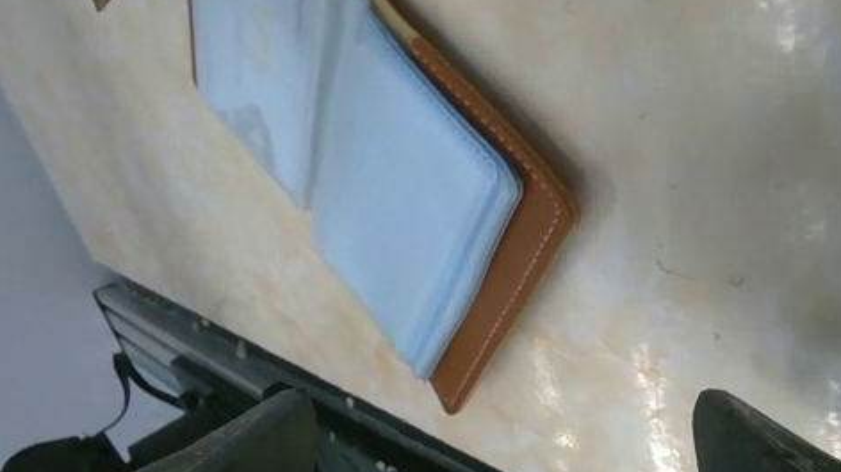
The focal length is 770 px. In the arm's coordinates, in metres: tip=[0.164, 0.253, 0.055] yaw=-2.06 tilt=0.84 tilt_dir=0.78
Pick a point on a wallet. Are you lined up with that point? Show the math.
Wallet: pixel (432, 195)
Where the gripper would land, going straight down: (645, 310)
Error right in the picture ≈ -0.058 m
Error up in the picture ≈ 0.011 m
Picture right, in the arm's axes = (cos(yaw), sin(yaw)) = (cos(-2.06), sin(-2.06)) = (-0.470, -0.883)
Picture up, in the arm's axes = (-sin(yaw), cos(yaw)) = (0.883, -0.470)
Move = error right × picture right + error up × picture up = -0.058 × (-0.470, -0.883) + 0.011 × (0.883, -0.470) = (0.037, 0.046) m
Target = tip + move = (0.164, 0.253) + (0.037, 0.046) = (0.201, 0.299) m
Length of the move = √(0.037² + 0.046²) = 0.059 m
Lined up (within 0.02 m)? 0.059 ≥ 0.02, so no
